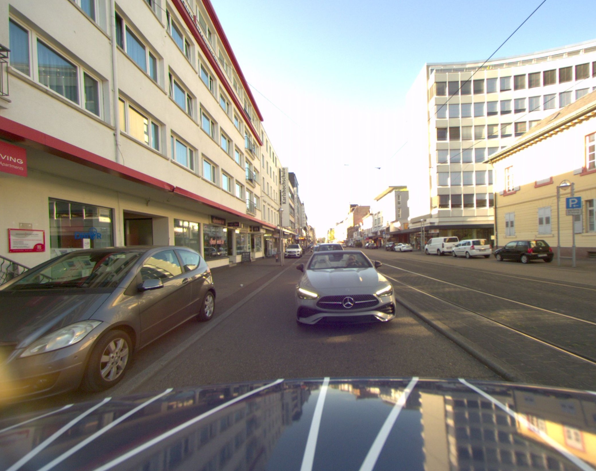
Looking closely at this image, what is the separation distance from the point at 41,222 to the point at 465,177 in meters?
41.8

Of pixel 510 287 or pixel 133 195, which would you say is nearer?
pixel 510 287

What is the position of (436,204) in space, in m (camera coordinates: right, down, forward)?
(20.67, -4.61, 36.99)

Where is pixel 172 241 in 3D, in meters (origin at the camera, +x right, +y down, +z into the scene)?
(-5.39, 0.30, 12.22)

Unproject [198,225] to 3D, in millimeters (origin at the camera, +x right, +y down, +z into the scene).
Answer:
(-5207, -475, 14902)

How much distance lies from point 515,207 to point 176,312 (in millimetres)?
26150

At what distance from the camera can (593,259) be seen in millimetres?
14088

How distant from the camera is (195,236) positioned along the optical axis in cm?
1498

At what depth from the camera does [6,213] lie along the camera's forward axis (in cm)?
621

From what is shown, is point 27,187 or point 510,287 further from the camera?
point 510,287

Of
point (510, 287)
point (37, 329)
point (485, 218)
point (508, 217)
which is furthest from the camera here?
point (485, 218)

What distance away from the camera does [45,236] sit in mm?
6898

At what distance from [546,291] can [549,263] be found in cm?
1109

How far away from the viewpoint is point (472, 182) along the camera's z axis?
3473 centimetres

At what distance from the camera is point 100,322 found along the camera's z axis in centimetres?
315

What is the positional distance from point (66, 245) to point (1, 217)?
352 centimetres

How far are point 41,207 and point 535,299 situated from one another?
12.2 m

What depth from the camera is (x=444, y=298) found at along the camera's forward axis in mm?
6643

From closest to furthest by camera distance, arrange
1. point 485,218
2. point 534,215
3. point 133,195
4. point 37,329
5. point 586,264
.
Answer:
point 37,329 < point 133,195 < point 586,264 < point 534,215 < point 485,218

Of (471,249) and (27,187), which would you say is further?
(471,249)

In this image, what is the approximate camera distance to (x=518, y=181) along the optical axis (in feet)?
65.4

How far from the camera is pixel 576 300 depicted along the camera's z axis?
5.81 meters

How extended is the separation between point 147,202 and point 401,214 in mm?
53317
